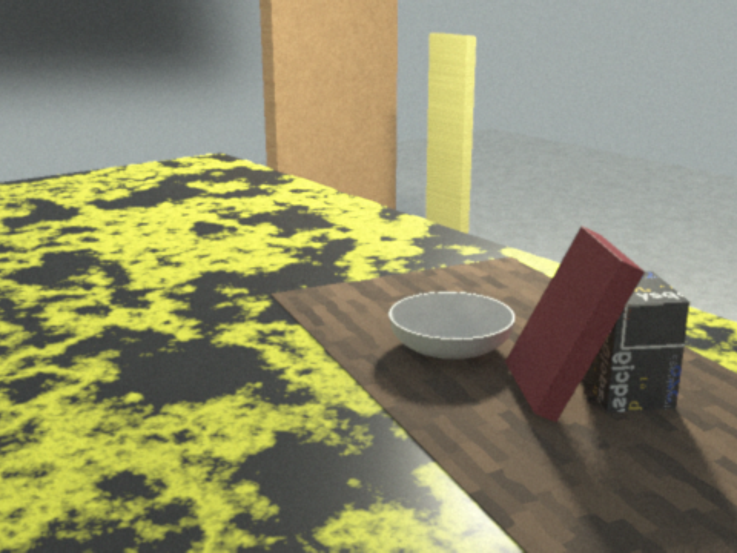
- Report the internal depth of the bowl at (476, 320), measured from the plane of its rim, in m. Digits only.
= 0.029
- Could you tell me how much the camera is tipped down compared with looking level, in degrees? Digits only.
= 20
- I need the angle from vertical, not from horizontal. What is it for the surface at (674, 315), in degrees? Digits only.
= 0
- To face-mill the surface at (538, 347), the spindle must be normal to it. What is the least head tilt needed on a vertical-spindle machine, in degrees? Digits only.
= 64
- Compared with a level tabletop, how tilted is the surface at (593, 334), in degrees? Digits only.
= 90
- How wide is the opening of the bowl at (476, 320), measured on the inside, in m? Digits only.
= 0.109
